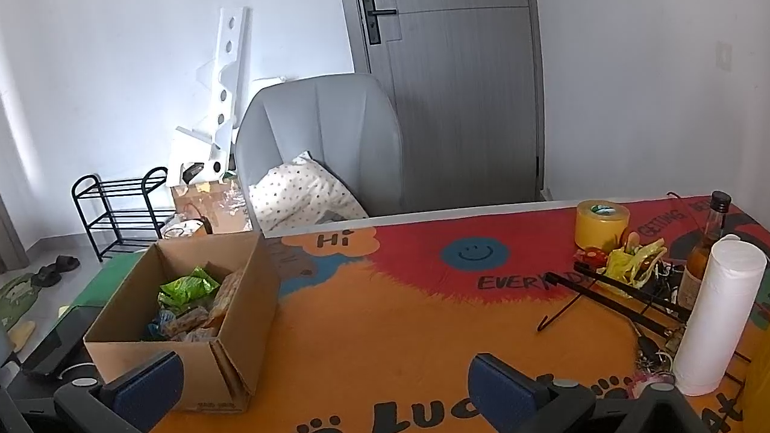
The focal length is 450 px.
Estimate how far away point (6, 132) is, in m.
2.356
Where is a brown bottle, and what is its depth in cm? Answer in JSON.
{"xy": [699, 256], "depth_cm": 36.4}
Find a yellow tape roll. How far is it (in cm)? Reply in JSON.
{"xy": [602, 221], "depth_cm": 50.8}
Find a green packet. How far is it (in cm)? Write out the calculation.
Pixel: (183, 291)
Edge pixels: (159, 304), (211, 276)
Span in pixels = √((211 - 159)² + (304 - 276)²) = 59 px
Physical span ≈ 7.3 cm
Depth = focal length × physical span / span in pixels = 450 × 7.3 / 59 = 55.7 cm
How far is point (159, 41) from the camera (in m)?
1.983
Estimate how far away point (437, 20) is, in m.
1.779
